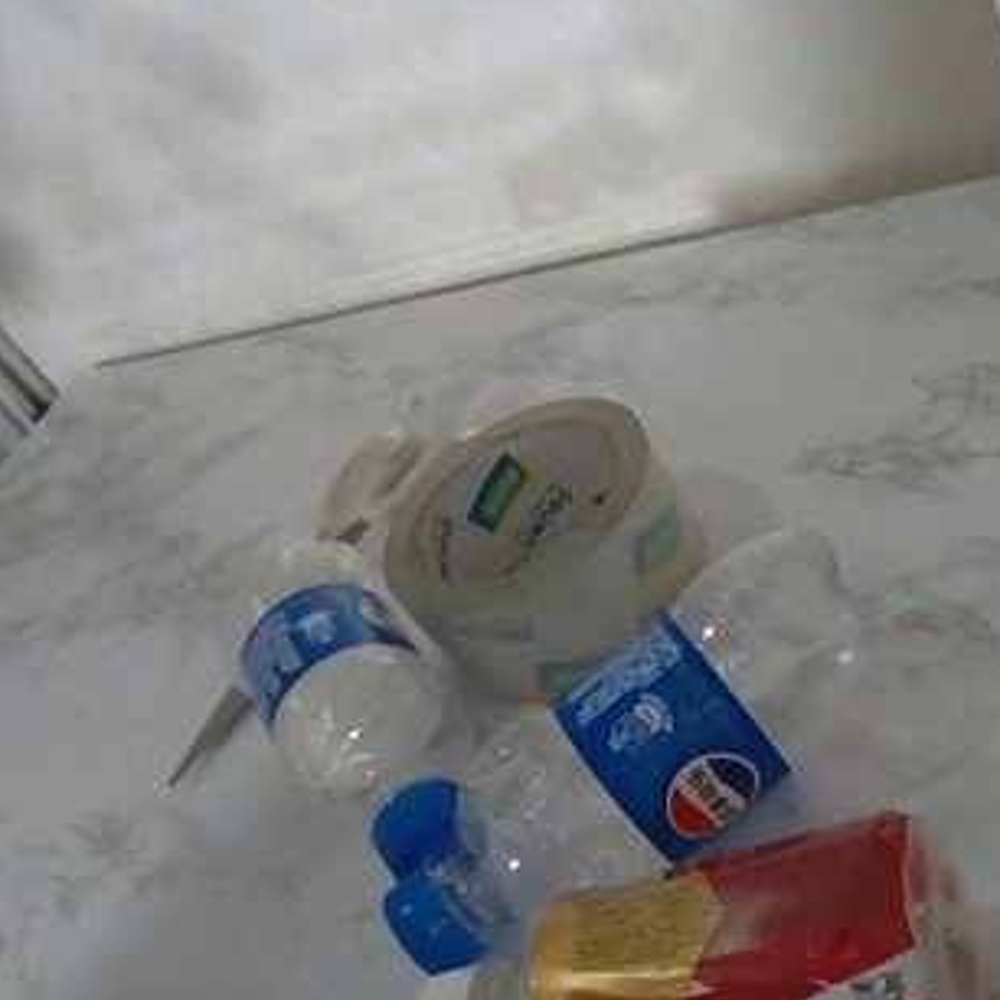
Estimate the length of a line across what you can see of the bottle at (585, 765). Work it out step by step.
Real size ~ 17.4 cm
Endpoints: (379, 848), (932, 628)
Apparent size = sqrt((932 - 379)**2 + (848 - 628)**2) = 595 px
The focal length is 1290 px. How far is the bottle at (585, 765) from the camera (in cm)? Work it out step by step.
Distance from the camera = focal length * real size / apparent size = 1290 * 17.4 / 595 = 37.7 cm
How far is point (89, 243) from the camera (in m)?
0.748
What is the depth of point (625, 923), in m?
0.285
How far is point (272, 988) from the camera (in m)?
0.397
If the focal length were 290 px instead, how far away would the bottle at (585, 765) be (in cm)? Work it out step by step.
Distance from the camera = focal length * real size / apparent size = 290 * 17.4 / 595 = 8.5 cm
